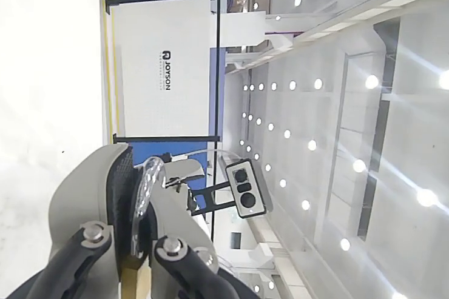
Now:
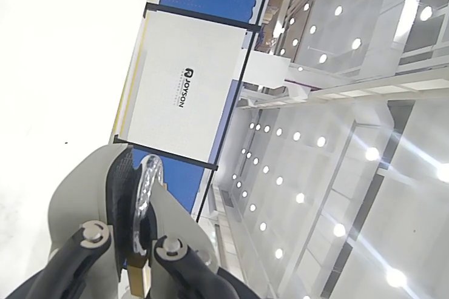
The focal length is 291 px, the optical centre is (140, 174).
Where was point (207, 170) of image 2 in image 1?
[211, 143]
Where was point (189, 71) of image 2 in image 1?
[166, 53]
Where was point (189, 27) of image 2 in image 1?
[155, 10]
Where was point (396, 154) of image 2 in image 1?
[396, 76]
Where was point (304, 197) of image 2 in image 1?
[315, 143]
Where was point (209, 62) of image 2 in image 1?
[183, 38]
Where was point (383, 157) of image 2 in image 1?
[383, 83]
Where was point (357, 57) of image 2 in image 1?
out of view
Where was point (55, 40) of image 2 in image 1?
[27, 68]
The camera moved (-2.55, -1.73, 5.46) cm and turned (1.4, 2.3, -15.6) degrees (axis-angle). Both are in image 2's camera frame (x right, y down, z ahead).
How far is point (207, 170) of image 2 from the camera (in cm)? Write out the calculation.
In image 1: (211, 143)
Lens distortion: small
With the camera's turn undone = (211, 143) rotated by (-1.4, -2.3, 15.6) degrees = (203, 169)
Parallax in x = 203 - 207 = -4 px, too small to triangulate
Depth ~ 330.0 cm
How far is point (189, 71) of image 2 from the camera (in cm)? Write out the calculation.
In image 1: (166, 53)
Lens distortion: small
With the camera's turn undone = (166, 53) rotated by (-1.4, -2.3, 15.6) degrees = (184, 71)
Parallax in x = 184 - 189 = -5 px, too small to triangulate
Depth ~ 307.3 cm
